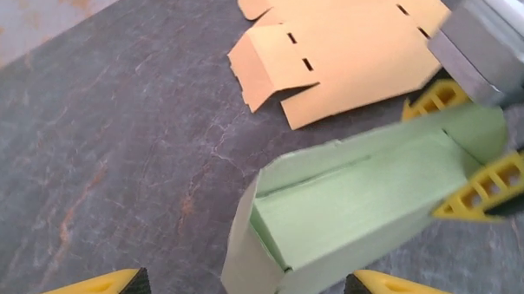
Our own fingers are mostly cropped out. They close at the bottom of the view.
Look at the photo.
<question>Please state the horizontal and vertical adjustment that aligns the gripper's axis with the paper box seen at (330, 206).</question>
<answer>Move the gripper 41mm right and 22mm down.</answer>
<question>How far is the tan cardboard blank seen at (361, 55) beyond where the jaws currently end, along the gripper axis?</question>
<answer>About 320mm along the axis.</answer>
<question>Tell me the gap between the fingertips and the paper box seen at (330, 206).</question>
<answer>I'd put it at 85mm.</answer>
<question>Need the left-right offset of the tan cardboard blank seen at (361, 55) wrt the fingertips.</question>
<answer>Something like 125mm right.</answer>
